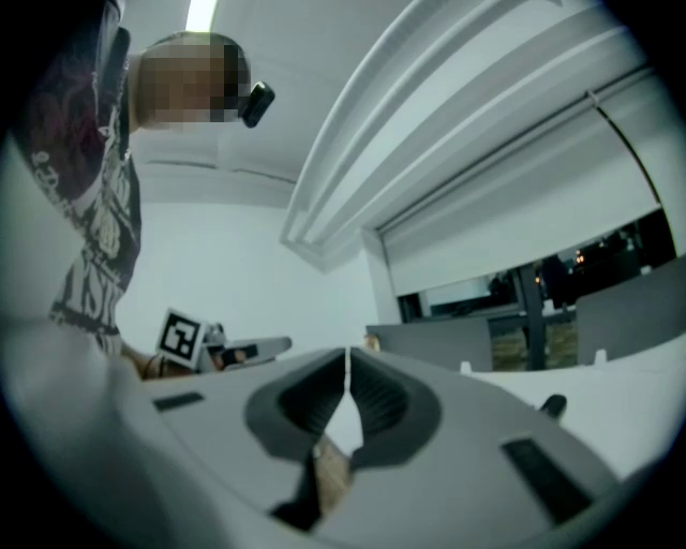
the depth at the surface at (306, 224)? Reply in plain English. 1.55 m.
distance from camera to the surface at (315, 341)? Reply in plain English. 1.63 m from the camera.
Tell me if the surface at (387, 157) is beyond 1.7 m from the camera. Answer yes or no. No.
How far would I have to move to get from the surface at (212, 285) to the surface at (475, 175) in a straight line? Reply in plain English. 2.19 m
From where the camera stands, is the surface at (349, 249) or the surface at (475, 175) closer? Reply in plain English. That's the surface at (475, 175).
Determine the additional camera distance of the surface at (212, 285) over the surface at (440, 327). Reply in plain English. Something like 0.60 m.
Distance between the surface at (306, 224) and the surface at (387, 157) please
Reply in plain English. About 0.98 m, straight-line.
